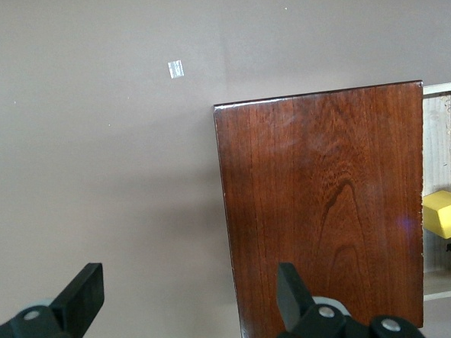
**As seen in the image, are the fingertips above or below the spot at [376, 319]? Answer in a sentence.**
The fingertips appear above the spot at [376, 319] in the image.

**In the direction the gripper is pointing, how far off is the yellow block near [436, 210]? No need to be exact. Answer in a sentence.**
Ignoring sideways offset, the yellow block near [436, 210] is ahead of the fingertips along the gripper's pointing direction by 0.26 meters.

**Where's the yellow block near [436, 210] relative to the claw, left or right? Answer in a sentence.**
To center on the yellow block near [436, 210], the arm must translate right.

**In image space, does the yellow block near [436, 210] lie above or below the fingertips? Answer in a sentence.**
In the camera image, the yellow block near [436, 210] is above the fingertips.

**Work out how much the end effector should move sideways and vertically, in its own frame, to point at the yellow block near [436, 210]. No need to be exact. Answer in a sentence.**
To center the yellow block near [436, 210] on the tool axis, the gripper moves 0.34 meters to the right and 0.04 meters down.

